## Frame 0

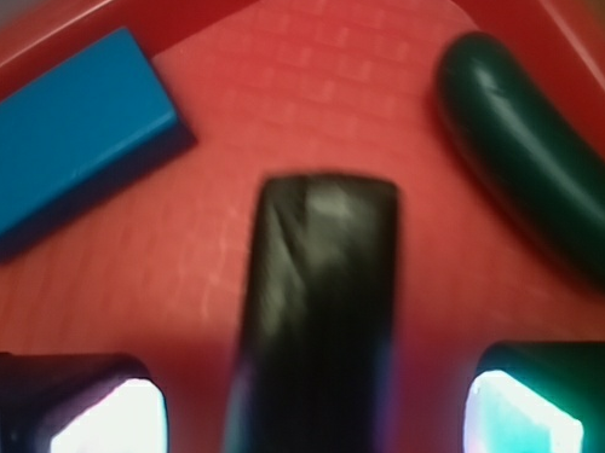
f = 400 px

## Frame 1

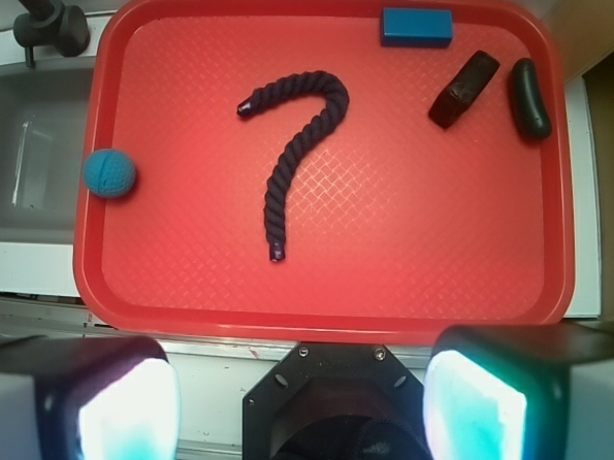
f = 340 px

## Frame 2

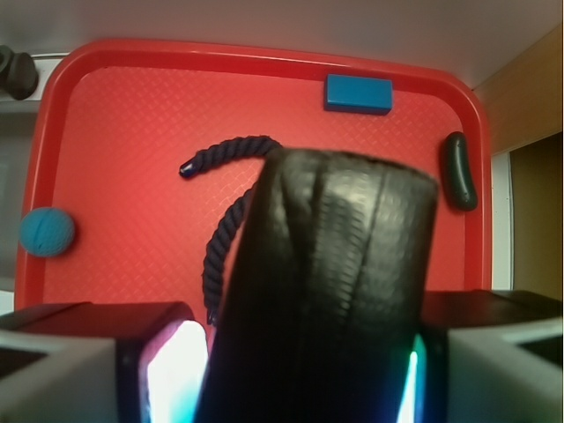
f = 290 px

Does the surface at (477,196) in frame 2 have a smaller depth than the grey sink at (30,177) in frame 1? yes
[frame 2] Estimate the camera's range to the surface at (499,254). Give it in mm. approximately 270 mm
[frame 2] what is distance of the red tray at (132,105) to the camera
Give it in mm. approximately 261 mm
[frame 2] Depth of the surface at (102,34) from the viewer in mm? approximately 251 mm
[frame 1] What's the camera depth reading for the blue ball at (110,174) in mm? approximately 263 mm
